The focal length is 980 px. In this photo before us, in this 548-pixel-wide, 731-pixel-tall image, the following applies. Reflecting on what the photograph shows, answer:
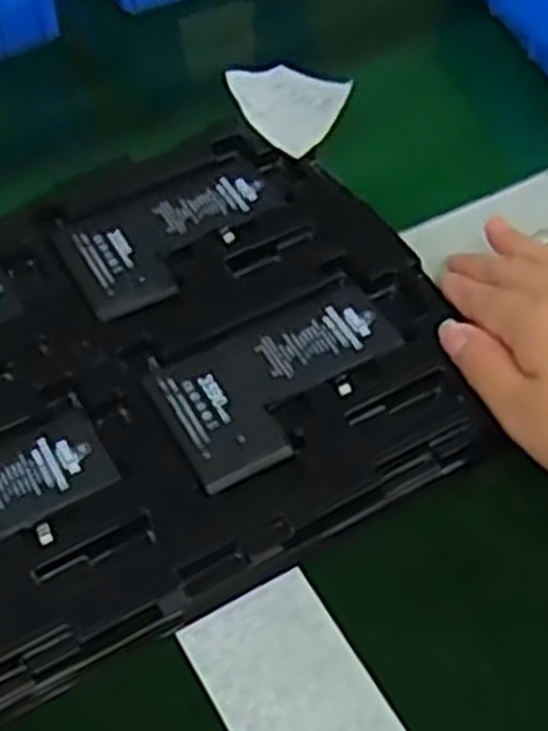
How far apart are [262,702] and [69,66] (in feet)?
1.398

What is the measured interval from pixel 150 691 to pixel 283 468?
3.70 inches

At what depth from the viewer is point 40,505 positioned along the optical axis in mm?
360

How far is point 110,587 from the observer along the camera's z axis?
0.335m

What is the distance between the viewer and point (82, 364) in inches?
15.66

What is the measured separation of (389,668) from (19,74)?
43.4cm

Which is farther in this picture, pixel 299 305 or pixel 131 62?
pixel 131 62

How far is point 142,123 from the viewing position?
2.074 feet

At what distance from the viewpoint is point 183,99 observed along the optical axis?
0.631m

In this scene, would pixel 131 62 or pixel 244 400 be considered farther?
pixel 131 62

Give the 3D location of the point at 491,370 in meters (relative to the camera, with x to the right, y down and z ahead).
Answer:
(0.081, 0.002, 0.364)

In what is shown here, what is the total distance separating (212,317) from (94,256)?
6.7 centimetres

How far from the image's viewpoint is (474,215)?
469mm

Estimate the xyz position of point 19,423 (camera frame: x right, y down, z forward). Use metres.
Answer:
(-0.099, 0.023, 0.384)

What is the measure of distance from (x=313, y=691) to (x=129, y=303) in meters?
0.180

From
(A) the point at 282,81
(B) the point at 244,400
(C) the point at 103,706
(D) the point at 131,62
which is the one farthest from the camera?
(D) the point at 131,62

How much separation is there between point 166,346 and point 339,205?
10.9cm

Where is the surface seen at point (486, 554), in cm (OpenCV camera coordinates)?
(7.6, 6.8, 34.7)

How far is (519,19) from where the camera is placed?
0.545m

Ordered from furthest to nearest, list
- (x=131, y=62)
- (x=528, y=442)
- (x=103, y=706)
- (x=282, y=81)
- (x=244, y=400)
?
1. (x=131, y=62)
2. (x=282, y=81)
3. (x=244, y=400)
4. (x=528, y=442)
5. (x=103, y=706)

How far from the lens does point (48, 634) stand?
323 mm

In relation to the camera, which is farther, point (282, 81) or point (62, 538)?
point (282, 81)

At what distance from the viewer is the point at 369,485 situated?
36.1 centimetres
